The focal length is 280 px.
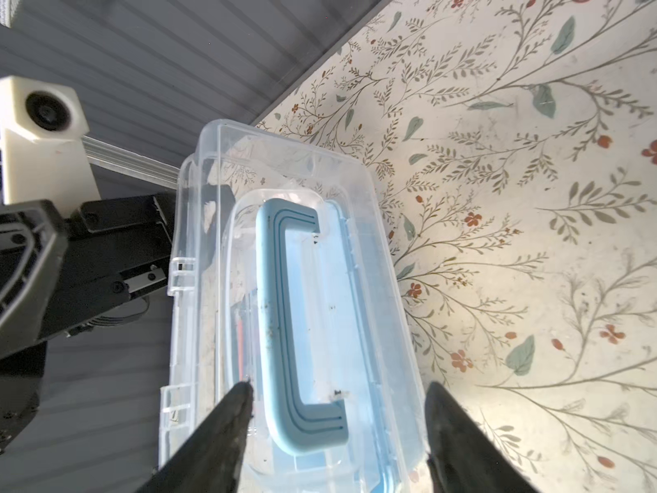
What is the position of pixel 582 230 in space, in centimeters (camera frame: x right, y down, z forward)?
(19.8, -1.2, 20.9)

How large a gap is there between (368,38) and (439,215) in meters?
0.294

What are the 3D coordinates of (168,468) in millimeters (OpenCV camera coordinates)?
(-35, 45, 63)

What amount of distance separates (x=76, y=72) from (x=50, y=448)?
70.6cm

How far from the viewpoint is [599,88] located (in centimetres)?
21.3

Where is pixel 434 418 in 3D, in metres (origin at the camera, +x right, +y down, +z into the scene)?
(0.033, 0.050, 0.087)

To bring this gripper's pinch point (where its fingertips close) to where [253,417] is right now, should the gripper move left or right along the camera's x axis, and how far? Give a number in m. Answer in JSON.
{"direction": "left", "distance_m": 0.049}

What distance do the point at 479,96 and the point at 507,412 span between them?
280 millimetres

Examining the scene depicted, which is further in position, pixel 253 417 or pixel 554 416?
pixel 554 416

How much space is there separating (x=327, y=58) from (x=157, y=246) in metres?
0.423

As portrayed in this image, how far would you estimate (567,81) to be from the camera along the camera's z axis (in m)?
0.229

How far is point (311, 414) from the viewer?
155 mm

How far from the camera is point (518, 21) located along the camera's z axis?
10.36 inches

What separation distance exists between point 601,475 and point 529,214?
178mm

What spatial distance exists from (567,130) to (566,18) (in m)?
0.101

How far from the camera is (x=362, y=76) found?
0.407m

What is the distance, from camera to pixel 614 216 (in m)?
0.197

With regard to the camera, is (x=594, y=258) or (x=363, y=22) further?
(x=363, y=22)

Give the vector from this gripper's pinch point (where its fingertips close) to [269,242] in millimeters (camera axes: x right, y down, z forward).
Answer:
(-40, -51, 84)

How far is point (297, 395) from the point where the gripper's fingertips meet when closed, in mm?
69

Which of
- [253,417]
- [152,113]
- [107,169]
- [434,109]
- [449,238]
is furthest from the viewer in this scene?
[107,169]

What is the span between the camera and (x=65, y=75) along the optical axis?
547 millimetres

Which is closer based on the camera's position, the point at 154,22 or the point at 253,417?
the point at 253,417

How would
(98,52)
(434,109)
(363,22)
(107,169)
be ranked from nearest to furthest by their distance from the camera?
(434,109)
(363,22)
(98,52)
(107,169)

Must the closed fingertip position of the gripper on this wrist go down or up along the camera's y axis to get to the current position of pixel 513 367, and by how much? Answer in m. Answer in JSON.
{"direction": "down", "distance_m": 0.046}

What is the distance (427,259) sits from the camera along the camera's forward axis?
29.4cm

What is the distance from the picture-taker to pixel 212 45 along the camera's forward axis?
500 mm
